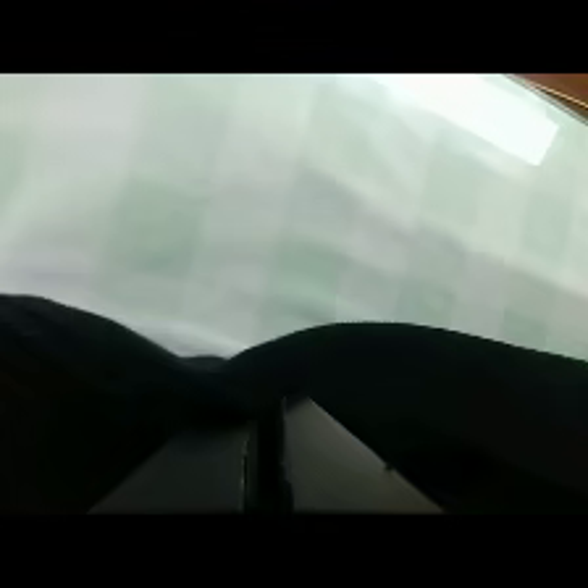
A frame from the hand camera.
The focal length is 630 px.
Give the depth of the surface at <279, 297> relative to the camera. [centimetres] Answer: 30.5 centimetres.
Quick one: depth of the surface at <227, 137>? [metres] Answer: 0.292 metres.
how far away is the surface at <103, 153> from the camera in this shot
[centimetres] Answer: 26.7 centimetres.
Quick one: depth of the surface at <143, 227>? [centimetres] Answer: 27.4 centimetres.
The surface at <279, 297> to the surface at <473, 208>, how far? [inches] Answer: 5.3 inches.
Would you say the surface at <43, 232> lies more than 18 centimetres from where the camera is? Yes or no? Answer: Yes.
